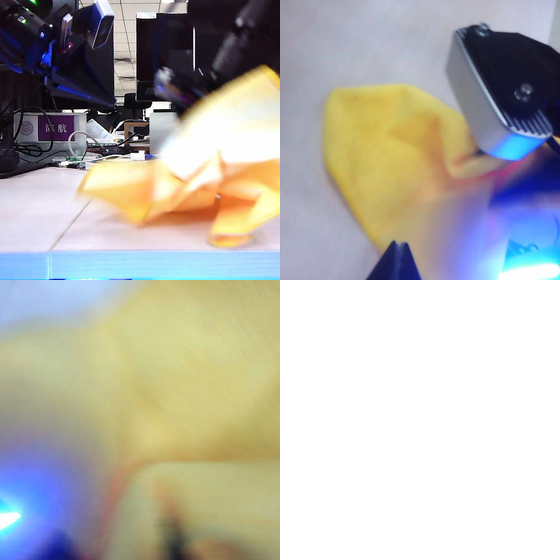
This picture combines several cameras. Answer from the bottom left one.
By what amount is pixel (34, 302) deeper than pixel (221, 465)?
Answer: 3.1cm
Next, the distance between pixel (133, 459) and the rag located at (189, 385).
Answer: 5.0cm
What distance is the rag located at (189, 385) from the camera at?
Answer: 14.0cm
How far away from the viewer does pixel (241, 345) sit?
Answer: 13.6cm
